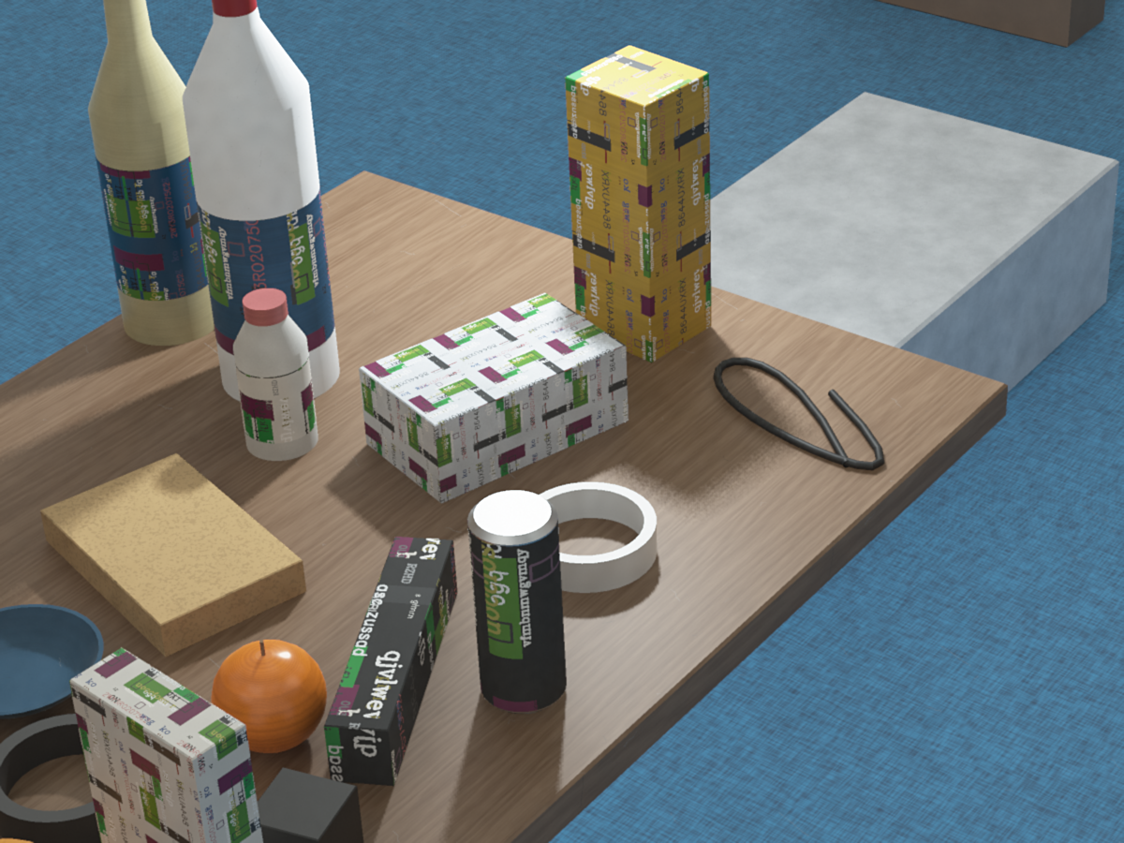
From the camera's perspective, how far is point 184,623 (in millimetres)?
1521

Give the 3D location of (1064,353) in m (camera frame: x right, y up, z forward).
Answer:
(0.651, 0.088, 3.118)

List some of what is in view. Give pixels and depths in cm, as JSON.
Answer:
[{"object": "can", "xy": [518, 601], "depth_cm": 141.1}]

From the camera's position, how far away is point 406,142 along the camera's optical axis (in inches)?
146.01

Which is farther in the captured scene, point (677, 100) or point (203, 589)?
point (677, 100)

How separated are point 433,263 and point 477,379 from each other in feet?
0.959

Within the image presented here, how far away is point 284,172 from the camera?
65.71 inches

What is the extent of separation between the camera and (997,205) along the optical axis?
3008 millimetres

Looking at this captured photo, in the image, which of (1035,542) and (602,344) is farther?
(1035,542)

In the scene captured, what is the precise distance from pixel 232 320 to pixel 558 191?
185.4cm

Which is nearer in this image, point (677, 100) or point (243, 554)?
point (243, 554)

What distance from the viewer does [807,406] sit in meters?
1.727

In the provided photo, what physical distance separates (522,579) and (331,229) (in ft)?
2.170

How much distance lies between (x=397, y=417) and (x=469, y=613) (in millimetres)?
177

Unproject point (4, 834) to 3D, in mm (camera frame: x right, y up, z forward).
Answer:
(-321, -237, 1385)

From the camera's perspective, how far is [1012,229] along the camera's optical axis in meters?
2.954

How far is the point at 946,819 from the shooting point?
239.9cm

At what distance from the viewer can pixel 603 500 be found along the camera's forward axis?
1.621 m
